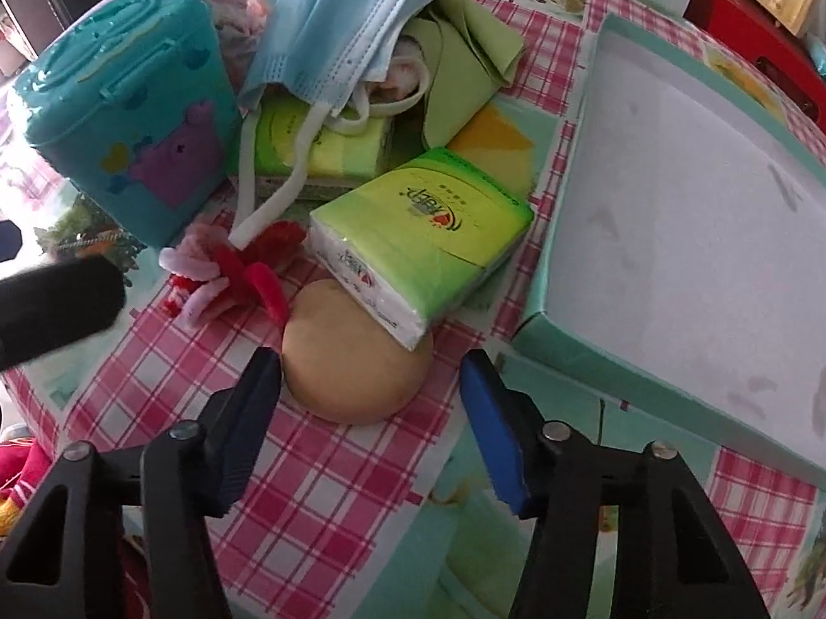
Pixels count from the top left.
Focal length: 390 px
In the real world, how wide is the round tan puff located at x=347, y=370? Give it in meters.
~0.045 meters
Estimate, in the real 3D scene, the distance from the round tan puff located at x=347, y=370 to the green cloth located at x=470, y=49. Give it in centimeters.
~16.1 centimeters
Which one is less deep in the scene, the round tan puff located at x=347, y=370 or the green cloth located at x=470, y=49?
the round tan puff
